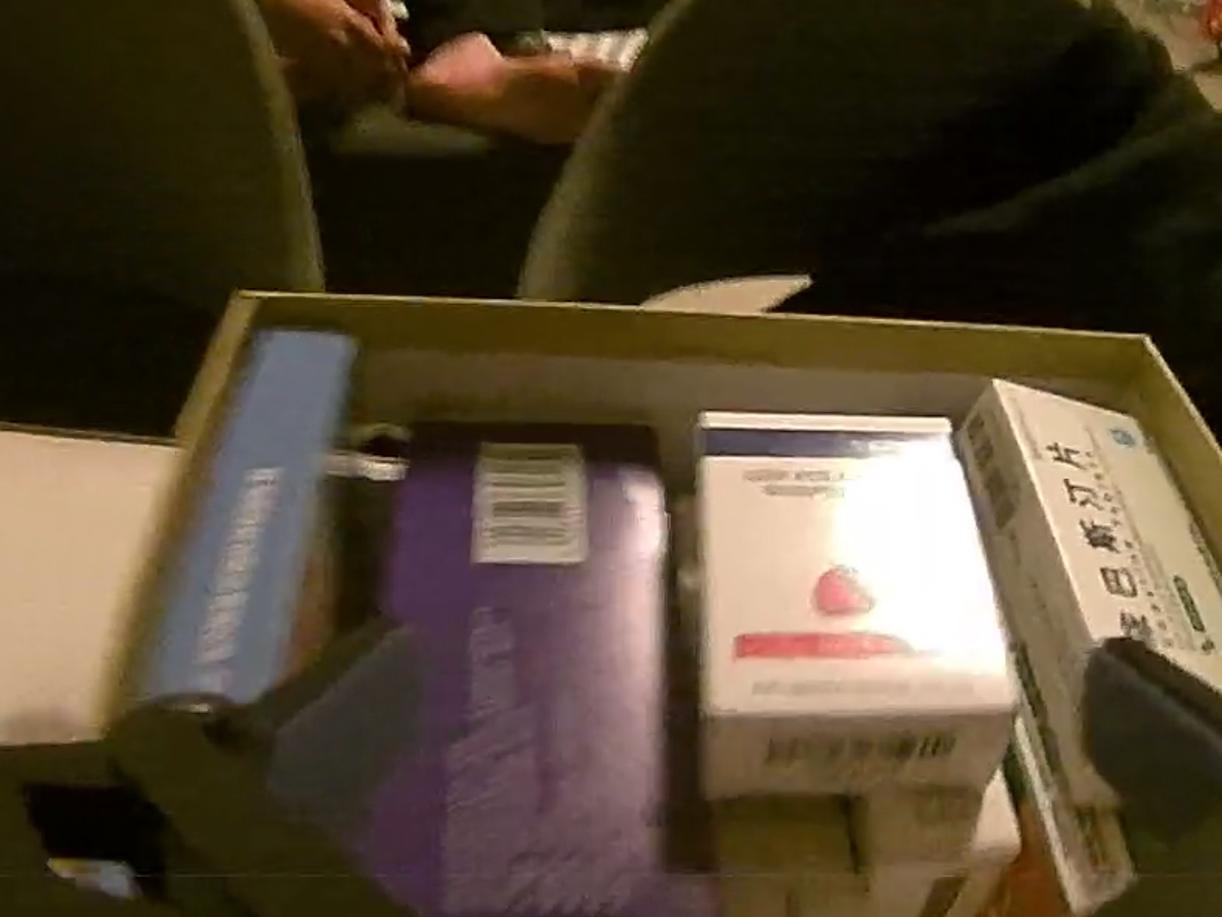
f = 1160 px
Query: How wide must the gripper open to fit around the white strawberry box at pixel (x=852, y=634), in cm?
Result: 5.7 cm, roughly.
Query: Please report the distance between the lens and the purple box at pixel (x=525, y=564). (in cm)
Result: Roughly 24.7 cm from the viewpoint.
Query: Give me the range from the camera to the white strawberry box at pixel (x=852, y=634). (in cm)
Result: Its depth is about 21.0 cm.
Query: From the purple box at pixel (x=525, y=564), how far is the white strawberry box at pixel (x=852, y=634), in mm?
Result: Looks like 78 mm.
